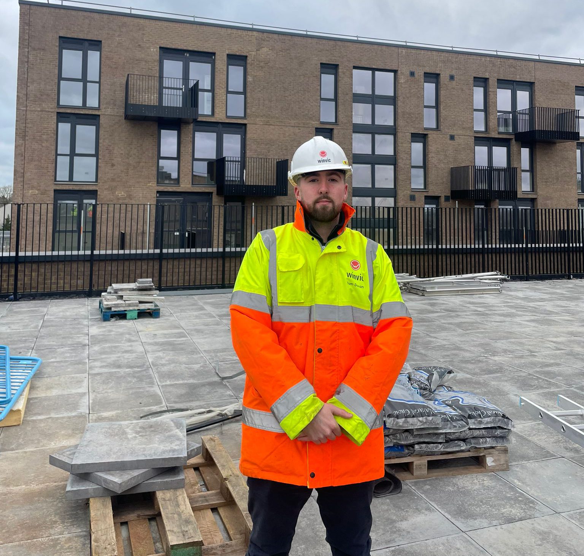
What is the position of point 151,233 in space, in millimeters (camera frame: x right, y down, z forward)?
(-5792, -1826, 20922)

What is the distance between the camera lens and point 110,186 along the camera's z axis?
21125mm

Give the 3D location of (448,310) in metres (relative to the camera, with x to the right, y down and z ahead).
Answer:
(3.69, 0.77, 11.99)

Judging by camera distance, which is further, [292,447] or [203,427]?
[203,427]

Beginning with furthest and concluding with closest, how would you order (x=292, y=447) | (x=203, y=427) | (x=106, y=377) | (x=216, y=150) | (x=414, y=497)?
(x=216, y=150) > (x=106, y=377) > (x=203, y=427) > (x=414, y=497) > (x=292, y=447)

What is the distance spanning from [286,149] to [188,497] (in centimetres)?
2130

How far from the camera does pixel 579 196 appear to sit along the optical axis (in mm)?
27984

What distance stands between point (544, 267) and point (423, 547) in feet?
60.9

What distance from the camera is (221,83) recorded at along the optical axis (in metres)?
22.5

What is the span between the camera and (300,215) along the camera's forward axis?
2.39 m

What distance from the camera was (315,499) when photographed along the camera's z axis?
3594 mm

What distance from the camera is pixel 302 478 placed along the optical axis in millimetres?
2113

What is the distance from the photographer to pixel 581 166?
93.0 ft

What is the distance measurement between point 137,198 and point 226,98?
6.06m

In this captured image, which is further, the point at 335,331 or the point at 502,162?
the point at 502,162

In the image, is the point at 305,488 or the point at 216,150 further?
the point at 216,150

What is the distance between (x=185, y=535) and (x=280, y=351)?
1.31m

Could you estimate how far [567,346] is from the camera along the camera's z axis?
819 centimetres

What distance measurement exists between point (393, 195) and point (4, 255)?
57.3 ft

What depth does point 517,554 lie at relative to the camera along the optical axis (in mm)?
2848

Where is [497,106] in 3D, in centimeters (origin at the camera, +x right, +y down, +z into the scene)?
(1061, -886, 2625)

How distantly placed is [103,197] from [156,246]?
304cm

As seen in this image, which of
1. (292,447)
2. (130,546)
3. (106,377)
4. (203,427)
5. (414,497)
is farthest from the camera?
(106,377)
